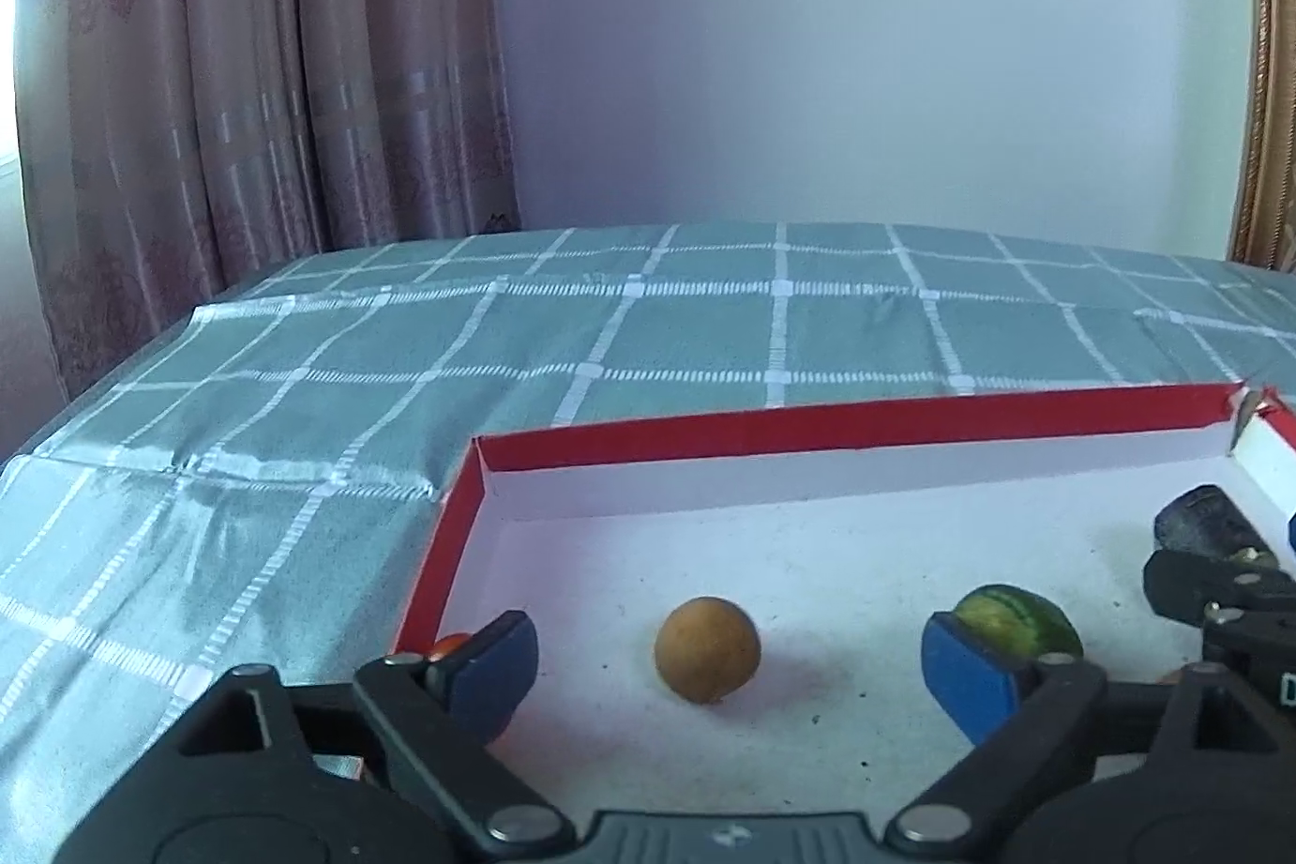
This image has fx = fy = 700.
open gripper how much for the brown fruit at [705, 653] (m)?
0.026 m
